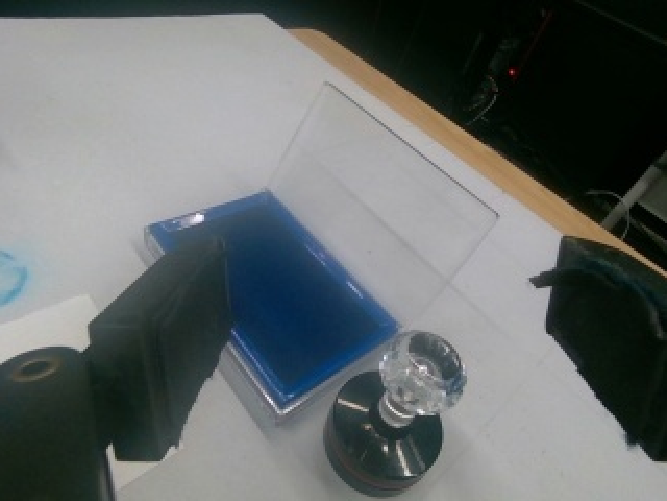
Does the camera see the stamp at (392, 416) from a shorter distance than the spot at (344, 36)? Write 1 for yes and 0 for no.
1
